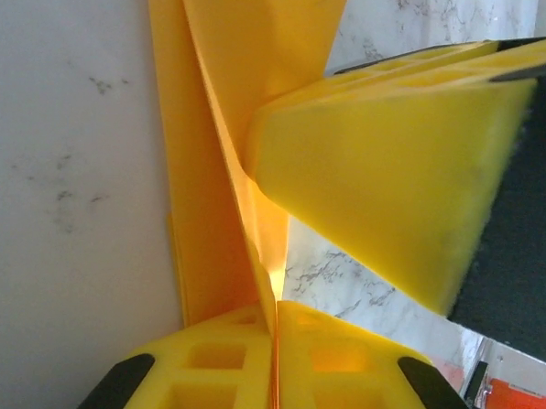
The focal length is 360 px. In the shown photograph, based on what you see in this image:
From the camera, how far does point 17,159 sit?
0.170 ft

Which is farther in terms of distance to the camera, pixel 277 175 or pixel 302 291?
pixel 302 291

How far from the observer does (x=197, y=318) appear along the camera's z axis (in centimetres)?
8.1

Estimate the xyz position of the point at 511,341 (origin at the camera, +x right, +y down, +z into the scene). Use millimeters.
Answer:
(38, 22, 56)

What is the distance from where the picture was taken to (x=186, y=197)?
0.074 metres

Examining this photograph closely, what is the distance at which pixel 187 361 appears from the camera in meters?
0.065

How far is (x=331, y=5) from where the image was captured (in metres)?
0.106

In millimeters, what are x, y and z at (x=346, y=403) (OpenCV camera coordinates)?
(12, 33, 58)

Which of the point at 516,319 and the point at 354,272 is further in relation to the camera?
the point at 354,272

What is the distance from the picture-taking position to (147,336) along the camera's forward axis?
0.072 meters

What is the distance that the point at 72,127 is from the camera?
57mm

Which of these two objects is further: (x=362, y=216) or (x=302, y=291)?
(x=302, y=291)

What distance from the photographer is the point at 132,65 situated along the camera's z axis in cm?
6.3

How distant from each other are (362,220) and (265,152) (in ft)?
0.074

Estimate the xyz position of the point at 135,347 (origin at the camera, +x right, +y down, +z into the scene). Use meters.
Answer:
(-0.027, 0.028, 0.070)

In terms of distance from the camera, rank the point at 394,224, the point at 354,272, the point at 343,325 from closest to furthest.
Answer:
1. the point at 394,224
2. the point at 343,325
3. the point at 354,272

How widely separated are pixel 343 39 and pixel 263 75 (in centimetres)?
4.3

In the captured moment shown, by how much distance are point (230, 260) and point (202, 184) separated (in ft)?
0.066

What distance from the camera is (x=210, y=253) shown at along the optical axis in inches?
3.19

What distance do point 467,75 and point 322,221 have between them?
1.29 inches

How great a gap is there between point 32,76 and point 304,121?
4.2cm

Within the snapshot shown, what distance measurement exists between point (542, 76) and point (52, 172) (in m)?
0.069

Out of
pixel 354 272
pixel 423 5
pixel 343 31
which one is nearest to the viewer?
pixel 343 31
